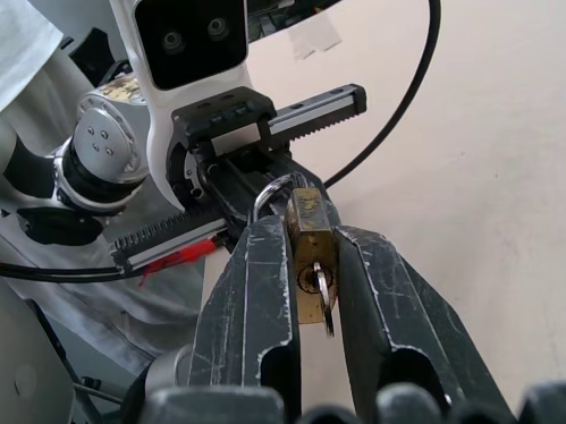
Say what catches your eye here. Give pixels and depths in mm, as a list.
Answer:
- brass padlock (312, 247): 94 mm

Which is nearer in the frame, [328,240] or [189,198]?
[328,240]

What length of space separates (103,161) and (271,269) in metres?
0.241

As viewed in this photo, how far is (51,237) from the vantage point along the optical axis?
1.120 feet

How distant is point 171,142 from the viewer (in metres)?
0.186

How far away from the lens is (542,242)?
0.256 m

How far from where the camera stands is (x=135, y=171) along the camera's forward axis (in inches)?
11.20

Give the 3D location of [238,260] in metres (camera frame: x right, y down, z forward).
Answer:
(-0.008, 0.008, 0.077)

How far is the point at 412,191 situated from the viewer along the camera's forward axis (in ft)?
1.055

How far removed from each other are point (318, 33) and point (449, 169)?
33.6 cm

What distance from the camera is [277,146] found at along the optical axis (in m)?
0.183

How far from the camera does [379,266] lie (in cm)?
7.5

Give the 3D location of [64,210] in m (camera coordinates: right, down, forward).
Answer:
(-0.161, -0.001, 0.328)

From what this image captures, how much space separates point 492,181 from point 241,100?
201mm

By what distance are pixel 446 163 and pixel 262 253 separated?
0.920 feet

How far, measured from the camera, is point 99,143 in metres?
0.274

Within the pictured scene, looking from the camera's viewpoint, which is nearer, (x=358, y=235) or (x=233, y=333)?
(x=233, y=333)
